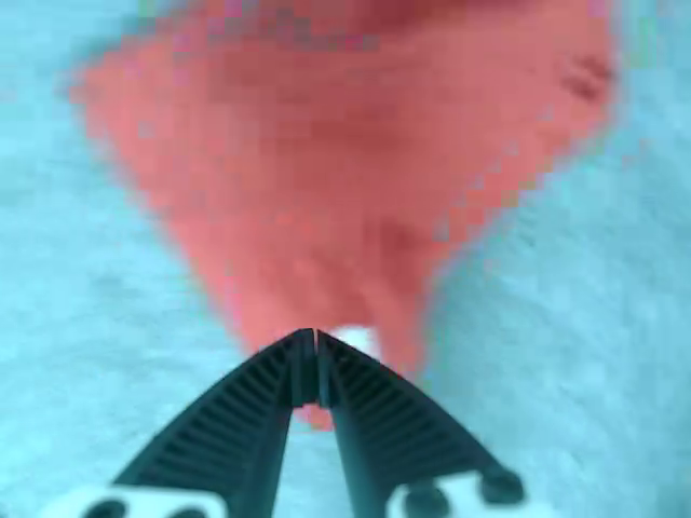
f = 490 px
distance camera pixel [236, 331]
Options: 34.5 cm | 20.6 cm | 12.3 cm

20.6 cm

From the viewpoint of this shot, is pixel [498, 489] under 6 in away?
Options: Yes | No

Yes

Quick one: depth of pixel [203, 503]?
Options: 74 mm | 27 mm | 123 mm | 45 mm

74 mm

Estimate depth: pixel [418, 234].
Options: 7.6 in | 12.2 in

7.6 in

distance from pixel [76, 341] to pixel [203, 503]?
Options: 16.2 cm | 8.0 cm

16.2 cm

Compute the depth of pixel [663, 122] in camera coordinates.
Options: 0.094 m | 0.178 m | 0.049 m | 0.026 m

0.178 m

